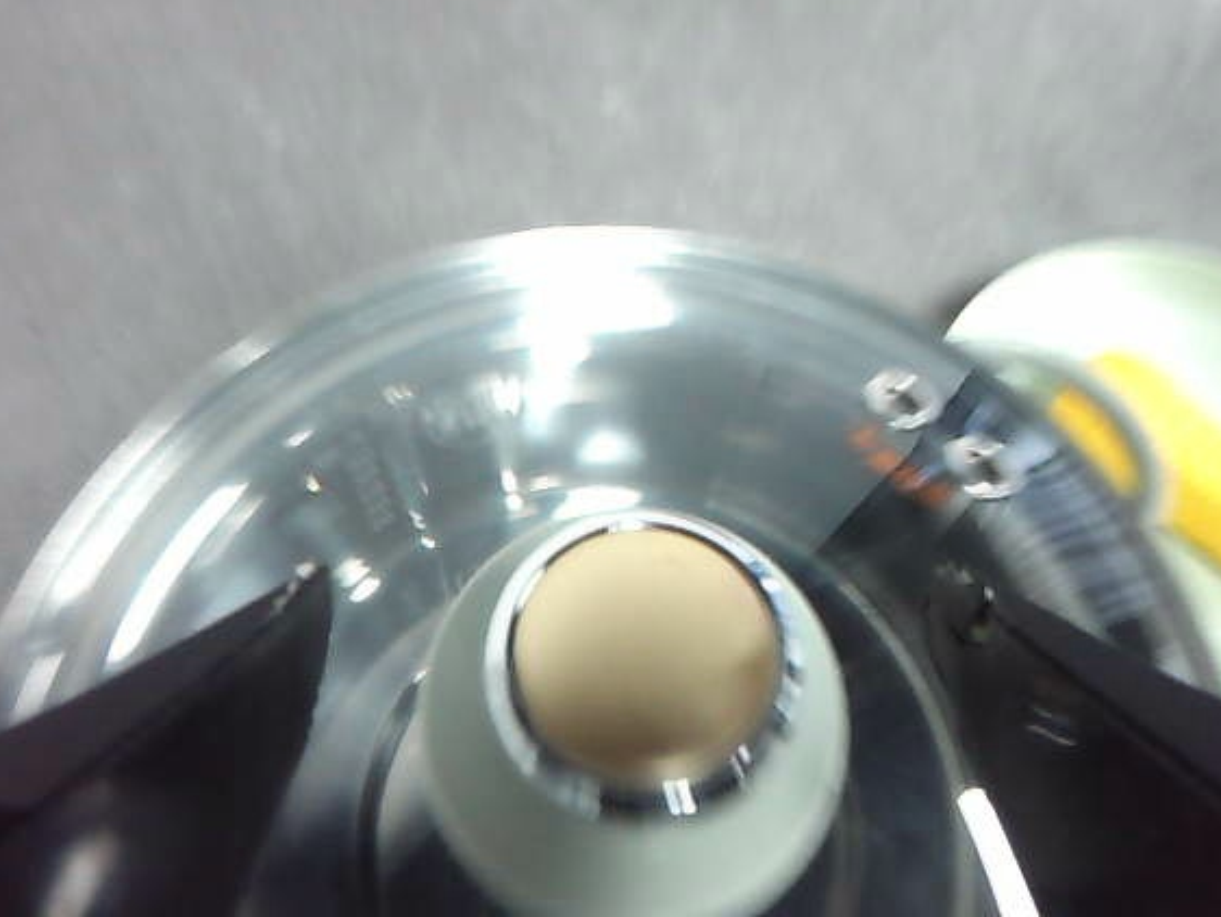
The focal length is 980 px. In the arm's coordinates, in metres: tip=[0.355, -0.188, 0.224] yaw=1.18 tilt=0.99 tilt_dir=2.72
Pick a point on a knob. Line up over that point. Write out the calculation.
Knob: pixel (646, 661)
Where the gripper would land: (629, 630)
Error right in the image ≈ 0.002 m
Error up in the image ≈ -0.004 m
Image right, in the arm's axes = (cos(yaw), sin(yaw)) = (cos(1.18), sin(1.18)) = (0.381, 0.925)
Image up, in the arm's axes = (-sin(yaw), cos(yaw)) = (-0.925, 0.381)
Move = error right × image right + error up × image up = 0.002 × (0.381, 0.925) + (-0.004) × (-0.925, 0.381) = (0.004, 0.000) m
Goal = tip + move = (0.355, -0.188) + (0.004, 0.000) = (0.359, -0.188) m
Distance to move = √(0.004² + 0.000²) = 0.004 m
Lined up before the move (within 0.02 m)? 0.004 < 0.02, so yes
